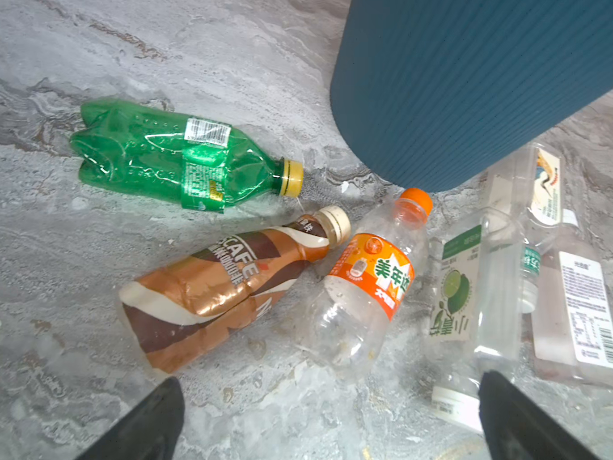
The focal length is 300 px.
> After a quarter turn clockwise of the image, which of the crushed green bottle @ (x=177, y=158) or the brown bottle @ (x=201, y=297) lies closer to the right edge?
the crushed green bottle
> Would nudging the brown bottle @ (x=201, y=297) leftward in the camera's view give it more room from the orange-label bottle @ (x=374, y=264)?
yes
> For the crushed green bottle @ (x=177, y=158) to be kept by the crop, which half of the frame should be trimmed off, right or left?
right
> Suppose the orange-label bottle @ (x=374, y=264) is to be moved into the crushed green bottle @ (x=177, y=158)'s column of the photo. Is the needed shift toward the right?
no
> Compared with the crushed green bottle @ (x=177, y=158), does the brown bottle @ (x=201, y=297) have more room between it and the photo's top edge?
yes
